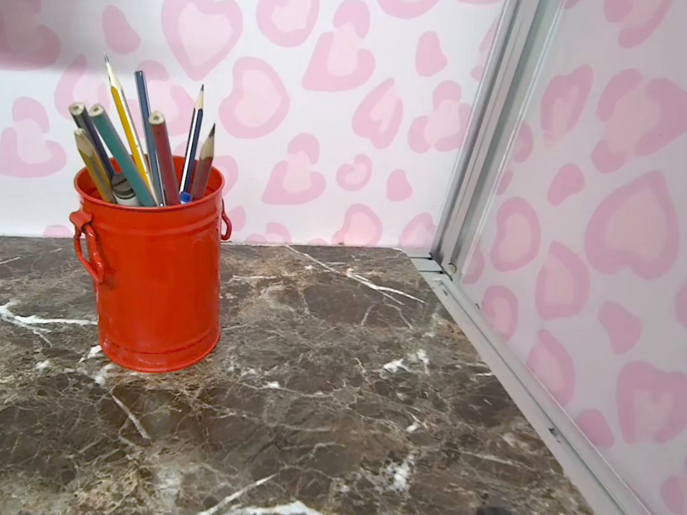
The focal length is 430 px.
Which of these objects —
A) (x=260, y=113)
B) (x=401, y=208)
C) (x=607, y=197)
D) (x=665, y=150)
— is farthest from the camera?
(x=401, y=208)

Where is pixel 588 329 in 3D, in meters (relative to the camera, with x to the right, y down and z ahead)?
(0.194, 0.058, 0.404)

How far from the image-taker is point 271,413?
268mm

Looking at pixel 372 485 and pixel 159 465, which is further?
pixel 372 485

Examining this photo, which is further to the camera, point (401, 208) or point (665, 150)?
point (401, 208)

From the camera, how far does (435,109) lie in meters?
0.497

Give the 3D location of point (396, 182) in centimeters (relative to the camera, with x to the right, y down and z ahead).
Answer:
(5.4, -7.8, 52.1)

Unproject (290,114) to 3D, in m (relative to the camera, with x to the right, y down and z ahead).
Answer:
(-0.058, -0.137, 0.454)

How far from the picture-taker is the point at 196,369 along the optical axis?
28.5 centimetres

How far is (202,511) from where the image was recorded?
7.99 inches

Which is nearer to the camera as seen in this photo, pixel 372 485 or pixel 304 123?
pixel 372 485

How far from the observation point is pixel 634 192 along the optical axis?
37.9 centimetres

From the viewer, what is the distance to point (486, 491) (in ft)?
0.847

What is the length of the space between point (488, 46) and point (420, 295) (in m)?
0.243

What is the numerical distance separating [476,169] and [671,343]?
229 millimetres

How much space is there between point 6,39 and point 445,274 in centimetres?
49.0

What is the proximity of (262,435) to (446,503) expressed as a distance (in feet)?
0.350

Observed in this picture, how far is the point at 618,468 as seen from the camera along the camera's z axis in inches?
14.51

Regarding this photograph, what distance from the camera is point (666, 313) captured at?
35.0 cm

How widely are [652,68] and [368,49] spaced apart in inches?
8.57

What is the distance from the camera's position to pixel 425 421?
294 millimetres

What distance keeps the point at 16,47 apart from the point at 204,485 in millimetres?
400

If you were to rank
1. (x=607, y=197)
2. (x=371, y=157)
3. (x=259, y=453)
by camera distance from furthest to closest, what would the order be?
1. (x=371, y=157)
2. (x=607, y=197)
3. (x=259, y=453)
